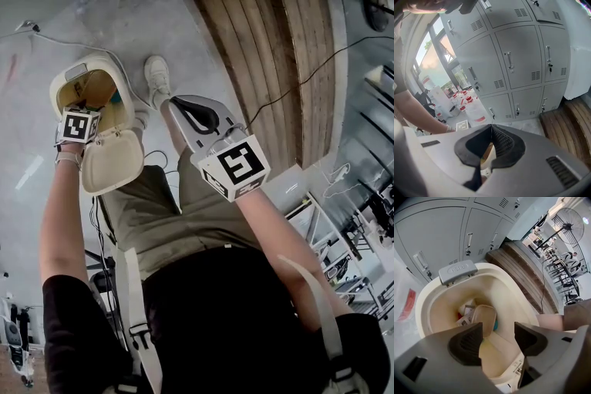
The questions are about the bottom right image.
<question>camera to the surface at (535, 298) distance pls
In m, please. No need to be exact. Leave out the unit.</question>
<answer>0.69</answer>
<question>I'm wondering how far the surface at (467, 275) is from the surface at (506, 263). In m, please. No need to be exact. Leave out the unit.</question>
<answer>0.68</answer>
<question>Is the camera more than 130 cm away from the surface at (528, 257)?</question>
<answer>Nope</answer>
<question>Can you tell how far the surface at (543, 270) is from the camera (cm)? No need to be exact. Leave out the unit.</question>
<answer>81</answer>
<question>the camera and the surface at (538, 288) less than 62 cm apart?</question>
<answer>Nope</answer>
